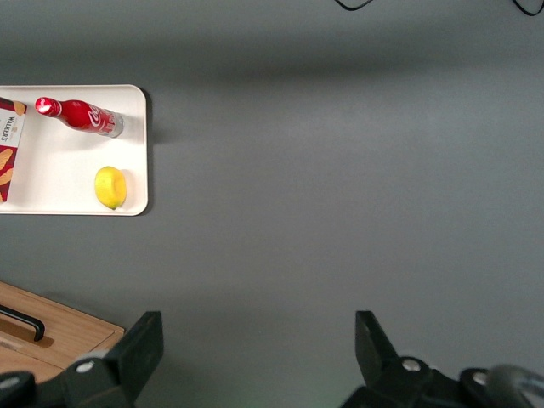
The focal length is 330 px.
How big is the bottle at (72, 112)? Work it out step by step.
Physical size ≈ 16.6 cm
Opposite edges: (37, 101), (122, 129)
Size in the image = √((122 - 37)² + (129 - 101)²) = 89 px
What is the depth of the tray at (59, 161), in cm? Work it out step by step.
Physical size ≈ 26.7 cm
Opposite edges: (73, 86), (73, 214)
Size in the image = 214 - 86 = 128 px
Depth = focal length × physical size / size in the image = 330 × 26.7 / 128 = 68.8 cm
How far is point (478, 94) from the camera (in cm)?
63.2
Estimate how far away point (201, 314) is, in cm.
68.4
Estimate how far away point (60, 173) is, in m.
0.681
